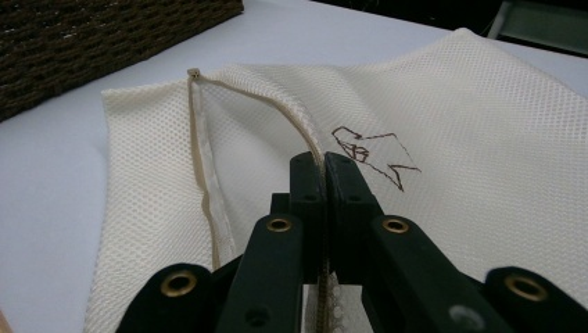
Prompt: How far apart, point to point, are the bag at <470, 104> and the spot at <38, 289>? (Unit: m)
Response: 0.337 m

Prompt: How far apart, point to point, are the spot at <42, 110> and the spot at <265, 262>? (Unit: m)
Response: 0.336 m

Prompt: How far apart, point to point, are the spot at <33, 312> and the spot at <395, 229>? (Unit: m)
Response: 0.194 m

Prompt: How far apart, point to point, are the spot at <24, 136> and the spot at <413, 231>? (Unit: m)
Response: 0.327 m

